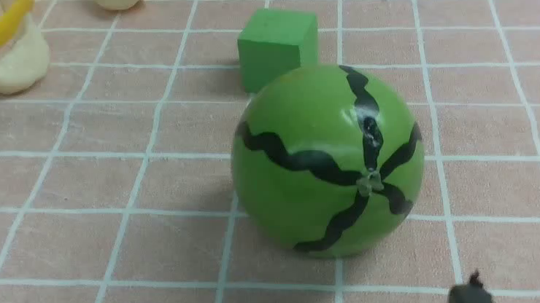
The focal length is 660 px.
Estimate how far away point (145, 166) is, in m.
0.335
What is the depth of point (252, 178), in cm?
25.2
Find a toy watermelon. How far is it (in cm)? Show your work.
Position in the image: (328, 162)
Opposite edges: (239, 121), (416, 200)
Span in the image = √((416 - 239)² + (200 - 121)²) = 194 px
Physical span ≈ 7.4 cm
Distance from the camera = focal length · physical span / span in the image = 660 · 7.4 / 194 = 25.2 cm
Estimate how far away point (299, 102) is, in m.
0.242
